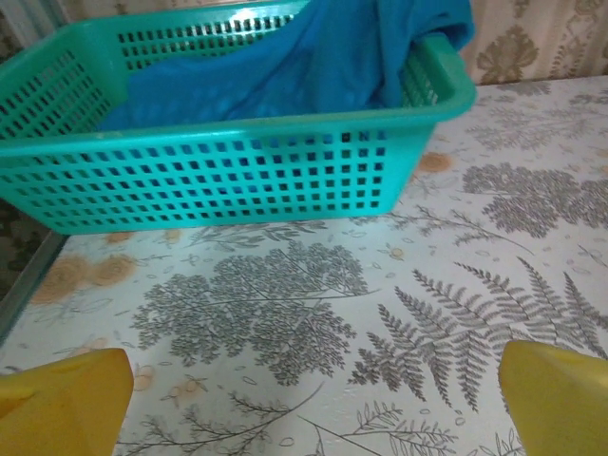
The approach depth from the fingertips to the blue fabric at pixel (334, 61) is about 23.3 cm.
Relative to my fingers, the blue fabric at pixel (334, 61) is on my right.
